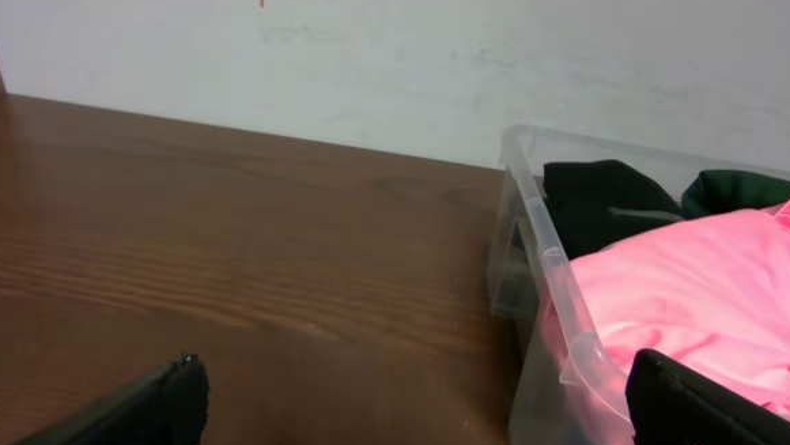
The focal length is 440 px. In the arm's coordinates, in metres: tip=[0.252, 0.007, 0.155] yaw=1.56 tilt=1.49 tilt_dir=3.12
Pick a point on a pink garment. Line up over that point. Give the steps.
Pink garment: pixel (711, 290)
Where the gripper would land: below the image
Offset right in the image ≈ 0.161 m
Offset up in the image ≈ 0.108 m
Image right, in the arm's axes = (cos(yaw), sin(yaw)) = (cos(1.56), sin(1.56)) = (0.011, 1.000)
Image up, in the arm's axes = (-sin(yaw), cos(yaw)) = (-1.000, 0.011)
Move = offset right · image right + offset up · image up = 0.161 · (0.011, 1.000) + 0.108 · (-1.000, 0.011) = (-0.106, 0.162) m
Target = tip + move = (0.252, 0.007) + (-0.106, 0.162) = (0.146, 0.169) m
Length of the move = √((-0.106)² + 0.162²) = 0.194 m
Lined up before moving (within 0.02 m)? 0.194 ≥ 0.02, so no
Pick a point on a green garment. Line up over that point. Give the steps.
Green garment: pixel (726, 191)
Where the gripper would land: below the image
Offset right in the image ≈ 0.253 m
Offset up in the image ≈ 0.239 m
Image right, in the arm's axes = (cos(yaw), sin(yaw)) = (cos(1.56), sin(1.56)) = (0.011, 1.000)
Image up, in the arm's axes = (-sin(yaw), cos(yaw)) = (-1.000, 0.011)
Move = offset right · image right + offset up · image up = 0.253 · (0.011, 1.000) + 0.239 · (-1.000, 0.011) = (-0.236, 0.256) m
Target = tip + move = (0.252, 0.007) + (-0.236, 0.256) = (0.016, 0.263) m
Length of the move = √((-0.236)² + 0.256²) = 0.348 m
Lined up before moving (within 0.02 m)? 0.348 ≥ 0.02, so no
